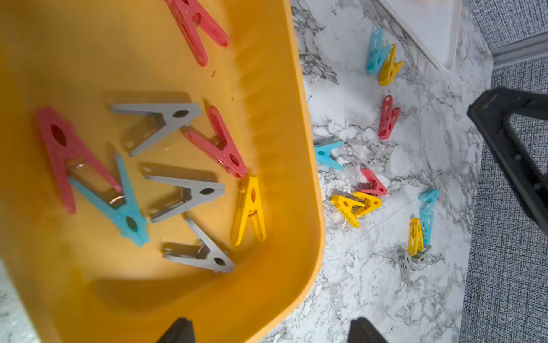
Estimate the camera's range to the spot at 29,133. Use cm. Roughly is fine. 13
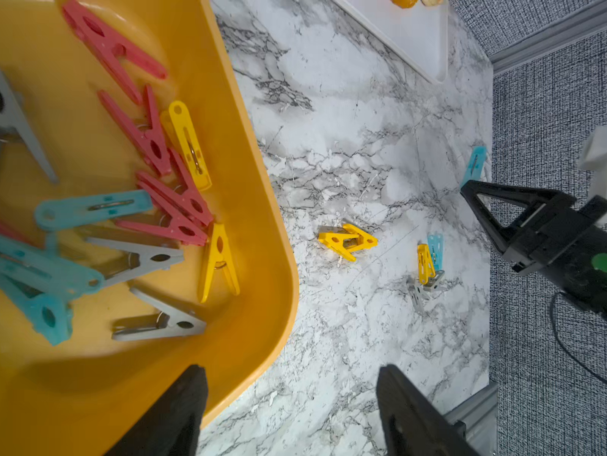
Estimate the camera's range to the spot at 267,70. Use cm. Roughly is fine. 23
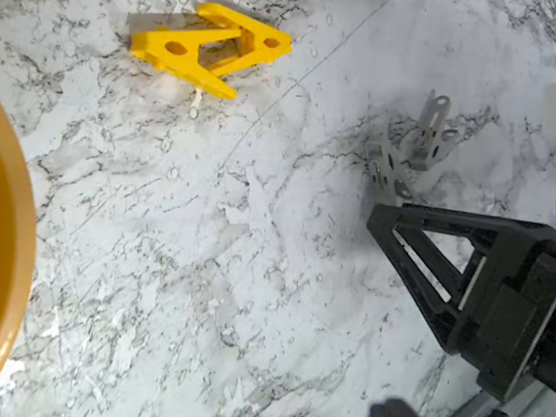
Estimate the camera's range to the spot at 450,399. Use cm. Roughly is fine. 47
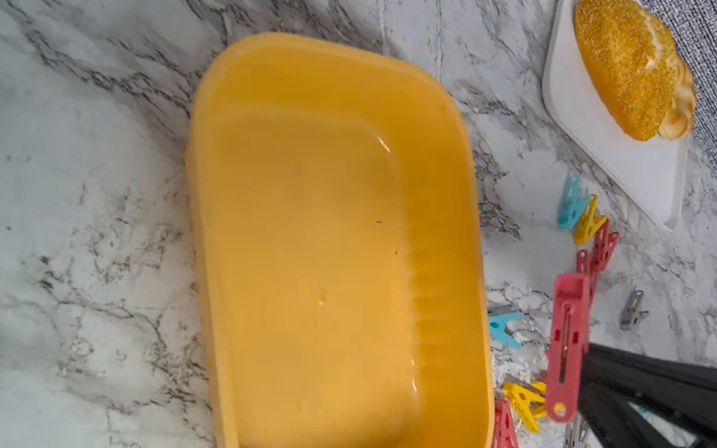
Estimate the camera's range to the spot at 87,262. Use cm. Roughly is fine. 23
